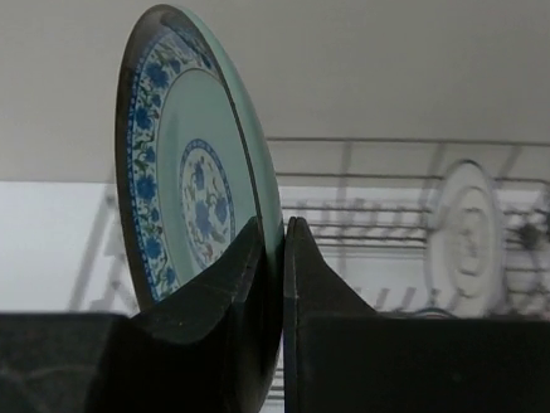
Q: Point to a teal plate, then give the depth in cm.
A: (184, 169), 20.6 centimetres
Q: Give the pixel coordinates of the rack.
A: (374, 204)
